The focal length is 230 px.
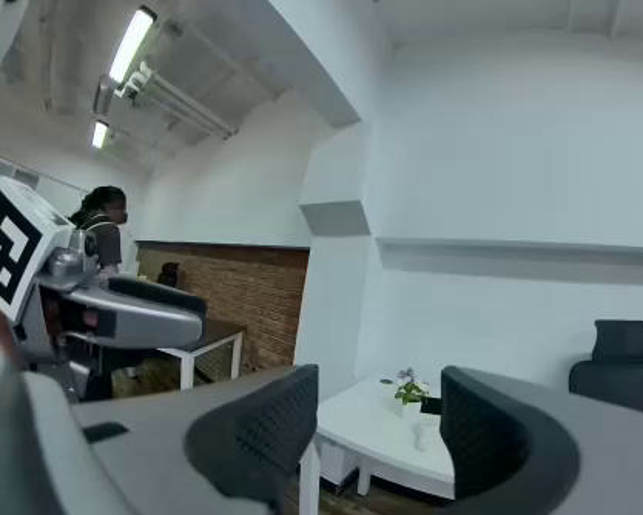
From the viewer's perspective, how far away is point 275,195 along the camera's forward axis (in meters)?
1.825

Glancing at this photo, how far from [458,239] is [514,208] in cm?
29.6

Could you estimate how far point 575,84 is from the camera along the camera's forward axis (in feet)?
1.976

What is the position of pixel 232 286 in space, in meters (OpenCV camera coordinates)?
(-0.821, 0.257, 2.157)

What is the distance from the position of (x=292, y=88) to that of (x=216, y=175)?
48.89 inches

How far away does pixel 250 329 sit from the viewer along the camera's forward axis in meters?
1.904

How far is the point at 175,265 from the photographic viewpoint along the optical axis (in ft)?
9.125

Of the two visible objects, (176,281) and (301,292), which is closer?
(301,292)

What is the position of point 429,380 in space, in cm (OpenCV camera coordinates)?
(51.8, 63.6, 101.4)

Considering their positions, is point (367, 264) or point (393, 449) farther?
point (367, 264)

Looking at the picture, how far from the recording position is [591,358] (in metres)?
0.547

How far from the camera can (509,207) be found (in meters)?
0.797

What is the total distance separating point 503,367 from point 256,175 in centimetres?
226.4

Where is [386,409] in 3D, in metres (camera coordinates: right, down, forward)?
(0.209, 0.558, 0.741)

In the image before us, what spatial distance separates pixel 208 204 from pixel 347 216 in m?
1.934

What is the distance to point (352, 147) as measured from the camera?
117.6cm

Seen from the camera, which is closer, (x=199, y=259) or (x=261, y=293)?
(x=261, y=293)

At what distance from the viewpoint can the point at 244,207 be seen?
2.050 m

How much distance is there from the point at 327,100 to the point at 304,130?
0.752 meters

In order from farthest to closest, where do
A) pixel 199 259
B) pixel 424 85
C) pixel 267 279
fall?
pixel 199 259 → pixel 267 279 → pixel 424 85

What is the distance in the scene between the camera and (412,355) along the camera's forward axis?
109.4cm

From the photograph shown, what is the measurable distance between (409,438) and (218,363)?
2.004m

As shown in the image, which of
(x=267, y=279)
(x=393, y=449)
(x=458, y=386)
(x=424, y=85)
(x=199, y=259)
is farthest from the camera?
(x=199, y=259)
